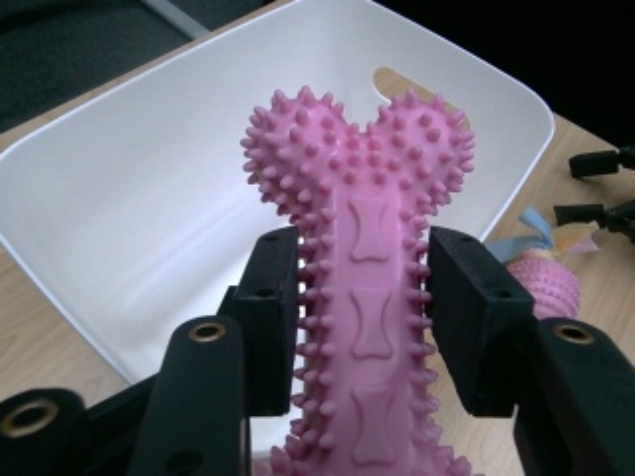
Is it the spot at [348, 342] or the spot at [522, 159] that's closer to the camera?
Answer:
It's the spot at [348, 342].
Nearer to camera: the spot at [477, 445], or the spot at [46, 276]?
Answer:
The spot at [46, 276] is nearer the lens.
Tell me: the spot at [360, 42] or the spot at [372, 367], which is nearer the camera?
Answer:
The spot at [372, 367] is closer to the camera.
